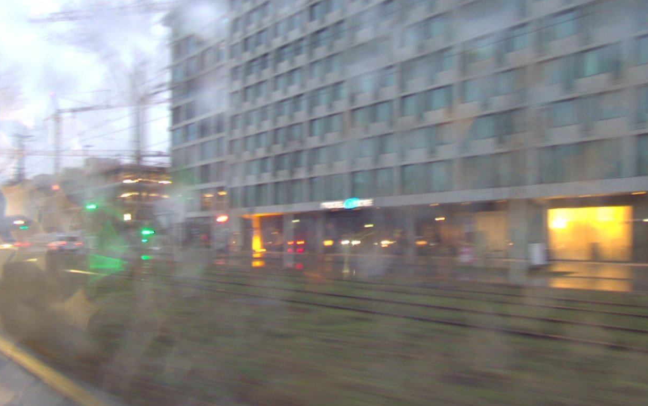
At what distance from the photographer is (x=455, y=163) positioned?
40.3m

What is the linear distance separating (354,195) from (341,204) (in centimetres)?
137

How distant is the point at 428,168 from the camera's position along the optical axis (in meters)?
42.5

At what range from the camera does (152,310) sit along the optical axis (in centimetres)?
943

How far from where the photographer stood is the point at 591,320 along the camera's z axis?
8.27 meters

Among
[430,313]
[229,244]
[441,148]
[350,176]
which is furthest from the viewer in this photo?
[229,244]

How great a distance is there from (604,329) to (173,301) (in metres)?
7.57

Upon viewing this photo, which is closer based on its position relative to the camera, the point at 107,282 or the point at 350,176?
the point at 107,282

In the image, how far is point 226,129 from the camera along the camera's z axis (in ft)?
209

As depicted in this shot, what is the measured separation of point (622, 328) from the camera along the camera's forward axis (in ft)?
25.3

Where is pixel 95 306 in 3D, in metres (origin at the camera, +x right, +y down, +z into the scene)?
(-4.41, 1.93, 9.83)

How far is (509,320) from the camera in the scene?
8.14 metres

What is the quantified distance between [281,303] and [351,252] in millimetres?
53230

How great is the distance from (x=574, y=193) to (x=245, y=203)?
3695cm

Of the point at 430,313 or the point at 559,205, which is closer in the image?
the point at 430,313

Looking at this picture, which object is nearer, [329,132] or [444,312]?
[444,312]

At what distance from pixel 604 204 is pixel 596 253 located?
3.14m

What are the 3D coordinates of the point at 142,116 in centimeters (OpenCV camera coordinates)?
(-260, -119, 748)

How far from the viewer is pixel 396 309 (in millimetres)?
9403

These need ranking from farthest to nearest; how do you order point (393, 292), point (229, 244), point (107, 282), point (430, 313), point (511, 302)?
point (229, 244) > point (107, 282) > point (393, 292) > point (511, 302) > point (430, 313)

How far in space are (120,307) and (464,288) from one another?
28.1ft

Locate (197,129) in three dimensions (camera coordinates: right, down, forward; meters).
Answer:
(-17.63, -9.93, 72.88)

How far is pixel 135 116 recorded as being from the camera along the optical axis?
7322mm
